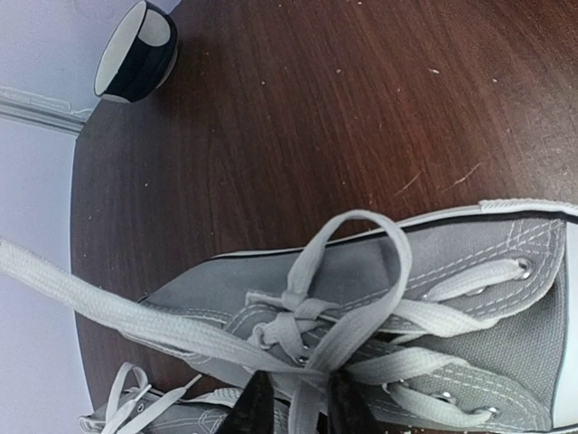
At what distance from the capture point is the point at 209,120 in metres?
0.230

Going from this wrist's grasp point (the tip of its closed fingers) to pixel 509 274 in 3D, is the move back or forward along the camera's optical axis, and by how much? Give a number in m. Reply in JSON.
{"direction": "back", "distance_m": 0.018}

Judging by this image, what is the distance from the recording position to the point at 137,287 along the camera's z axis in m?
0.274

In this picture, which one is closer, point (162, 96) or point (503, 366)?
point (503, 366)

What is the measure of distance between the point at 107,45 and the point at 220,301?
0.340 metres

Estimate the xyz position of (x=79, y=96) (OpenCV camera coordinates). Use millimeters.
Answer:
(-446, -266, 473)

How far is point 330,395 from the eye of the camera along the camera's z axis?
7.9 cm

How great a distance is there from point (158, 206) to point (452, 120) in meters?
0.245

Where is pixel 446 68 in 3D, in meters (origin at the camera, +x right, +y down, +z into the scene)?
(0.078, -0.082, 0.130)

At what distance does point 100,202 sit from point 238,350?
0.371 m

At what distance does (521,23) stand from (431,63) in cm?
6.0

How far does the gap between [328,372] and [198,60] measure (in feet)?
0.937

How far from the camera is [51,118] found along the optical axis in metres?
0.470

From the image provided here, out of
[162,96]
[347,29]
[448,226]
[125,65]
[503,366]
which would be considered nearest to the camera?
[503,366]

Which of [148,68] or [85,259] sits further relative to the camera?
[85,259]

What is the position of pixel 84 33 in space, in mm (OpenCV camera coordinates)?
(-353, -321, 349)

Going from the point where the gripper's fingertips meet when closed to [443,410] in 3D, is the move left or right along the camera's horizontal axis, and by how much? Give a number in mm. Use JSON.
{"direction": "right", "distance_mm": 44}

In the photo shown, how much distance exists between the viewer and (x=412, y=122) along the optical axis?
0.140 metres

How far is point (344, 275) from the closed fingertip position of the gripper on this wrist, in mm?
44

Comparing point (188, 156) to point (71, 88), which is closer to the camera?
point (188, 156)

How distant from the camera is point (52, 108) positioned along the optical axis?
0.459 metres

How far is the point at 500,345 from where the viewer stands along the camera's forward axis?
7.3cm

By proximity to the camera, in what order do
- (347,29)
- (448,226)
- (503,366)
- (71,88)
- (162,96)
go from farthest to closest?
(71,88), (162,96), (347,29), (448,226), (503,366)

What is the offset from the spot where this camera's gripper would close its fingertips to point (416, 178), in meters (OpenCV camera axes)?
(0.056, -0.076, 0.044)

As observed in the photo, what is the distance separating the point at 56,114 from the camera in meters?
0.472

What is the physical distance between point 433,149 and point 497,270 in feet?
0.246

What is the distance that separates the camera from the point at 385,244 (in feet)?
0.370
